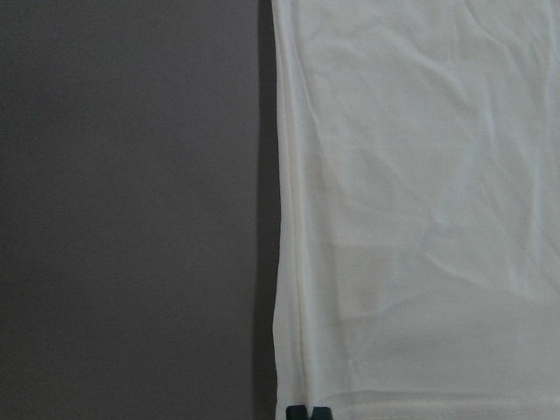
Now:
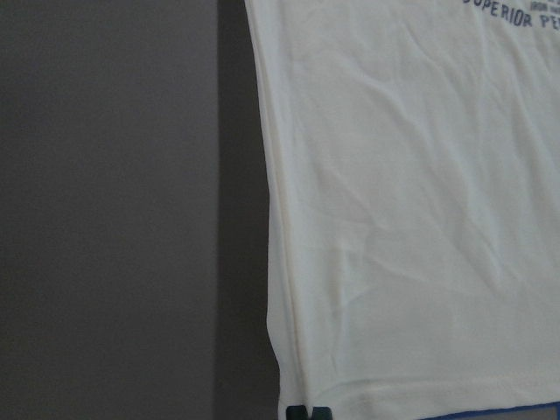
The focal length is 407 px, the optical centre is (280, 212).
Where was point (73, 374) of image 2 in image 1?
[106, 384]
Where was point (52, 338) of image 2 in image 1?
[83, 344]
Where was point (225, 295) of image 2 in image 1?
[270, 298]
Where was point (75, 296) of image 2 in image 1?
[108, 298]
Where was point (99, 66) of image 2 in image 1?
[133, 46]
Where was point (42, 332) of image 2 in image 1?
[72, 337]
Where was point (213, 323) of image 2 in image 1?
[257, 329]
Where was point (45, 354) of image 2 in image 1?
[76, 363]
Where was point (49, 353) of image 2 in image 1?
[80, 361]
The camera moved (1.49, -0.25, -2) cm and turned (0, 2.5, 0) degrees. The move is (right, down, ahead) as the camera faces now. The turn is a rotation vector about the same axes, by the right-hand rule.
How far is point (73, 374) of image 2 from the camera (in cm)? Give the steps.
Match in image 1: (106, 384)
Lens distortion: small
Without the rotation = (106, 384) rotated by (0, -2.5, 0) degrees = (85, 387)
Parallax in y = 387 - 374 = 13 px
Pixels from centre = 387 - 212 = 175 px
Depth = (focal length * move down - pixels from centre * move ahead) / parallax = (407 * (-0.25) - 175 * (-2)) / 13 = (-101.75 - (-350)) / 13 = 248.25 / 13 = 19.1 cm
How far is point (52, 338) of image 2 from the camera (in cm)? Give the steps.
Match in image 1: (83, 344)
Lens distortion: small
Without the rotation = (83, 344) rotated by (0, -2.5, 0) degrees = (61, 347)
Parallax in x = 61 - 52 = 9 px, too small to triangulate
Depth by eye ~ 18.3 cm
